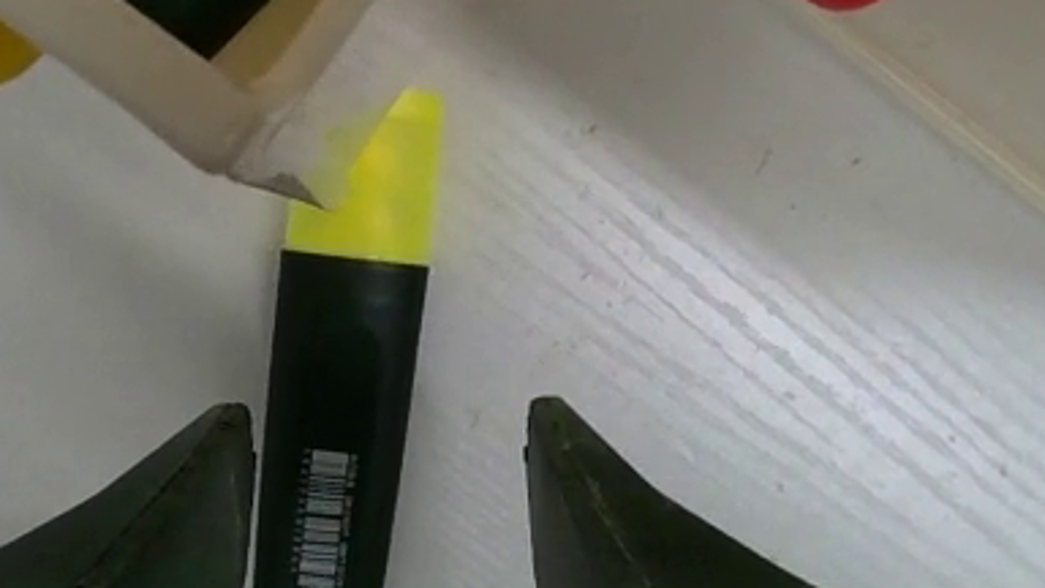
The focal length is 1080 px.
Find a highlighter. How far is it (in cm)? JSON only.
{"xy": [352, 276], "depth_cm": 19.4}
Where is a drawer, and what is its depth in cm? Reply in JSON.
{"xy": [1035, 36], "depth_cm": 16.4}
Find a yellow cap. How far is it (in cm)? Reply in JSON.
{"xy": [382, 221], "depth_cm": 19.3}
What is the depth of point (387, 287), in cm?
19.4
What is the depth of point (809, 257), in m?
0.211
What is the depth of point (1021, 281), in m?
0.212
